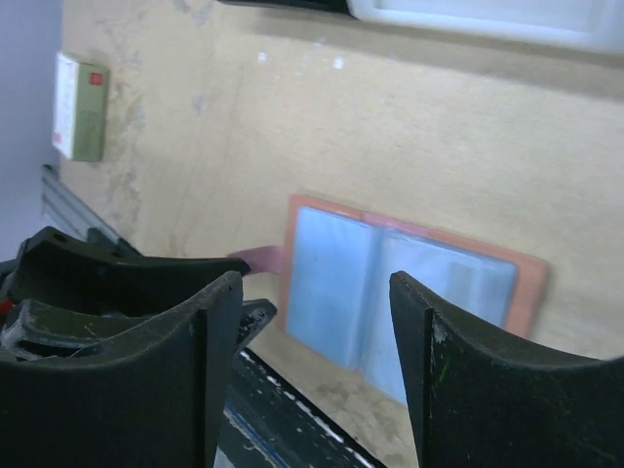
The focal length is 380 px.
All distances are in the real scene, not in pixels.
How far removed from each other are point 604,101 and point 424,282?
0.110 m

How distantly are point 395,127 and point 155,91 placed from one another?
270 millimetres

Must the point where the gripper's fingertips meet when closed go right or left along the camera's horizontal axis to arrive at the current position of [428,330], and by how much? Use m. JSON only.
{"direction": "right", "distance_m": 0.029}

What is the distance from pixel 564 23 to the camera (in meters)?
0.132

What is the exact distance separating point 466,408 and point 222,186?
283mm

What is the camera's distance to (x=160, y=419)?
0.072m

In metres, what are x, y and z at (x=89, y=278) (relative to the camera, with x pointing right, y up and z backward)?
(-0.133, -0.023, -0.219)

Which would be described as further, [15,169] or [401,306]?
[15,169]

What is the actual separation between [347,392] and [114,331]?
0.156m

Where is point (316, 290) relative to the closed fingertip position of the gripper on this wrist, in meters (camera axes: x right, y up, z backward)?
(0.000, -0.018, -0.105)

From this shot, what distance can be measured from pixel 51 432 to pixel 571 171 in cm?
19.4

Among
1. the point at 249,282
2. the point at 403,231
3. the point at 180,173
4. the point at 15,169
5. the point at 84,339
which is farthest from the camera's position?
the point at 15,169

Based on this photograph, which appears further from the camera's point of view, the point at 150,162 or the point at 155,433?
the point at 150,162

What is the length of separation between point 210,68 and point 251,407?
0.938 ft

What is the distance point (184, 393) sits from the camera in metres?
0.085

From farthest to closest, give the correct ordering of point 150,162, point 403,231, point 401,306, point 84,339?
point 150,162 > point 403,231 > point 84,339 > point 401,306

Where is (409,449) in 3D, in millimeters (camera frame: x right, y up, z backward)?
(56, -130, -234)

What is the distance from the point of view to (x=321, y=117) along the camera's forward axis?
24.8cm

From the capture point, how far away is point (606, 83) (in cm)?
15.4

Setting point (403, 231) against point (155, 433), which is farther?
point (403, 231)

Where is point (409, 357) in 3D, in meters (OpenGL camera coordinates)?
(0.028, -0.036, -0.117)

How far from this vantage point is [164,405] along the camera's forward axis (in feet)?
0.242

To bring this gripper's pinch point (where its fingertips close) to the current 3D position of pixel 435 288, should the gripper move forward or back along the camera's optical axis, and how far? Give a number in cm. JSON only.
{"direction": "forward", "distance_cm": 4.8}

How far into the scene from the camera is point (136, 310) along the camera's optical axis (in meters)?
0.239

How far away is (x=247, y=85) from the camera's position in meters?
0.289

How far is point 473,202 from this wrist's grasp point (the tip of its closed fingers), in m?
0.097

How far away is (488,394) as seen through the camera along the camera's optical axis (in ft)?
0.207
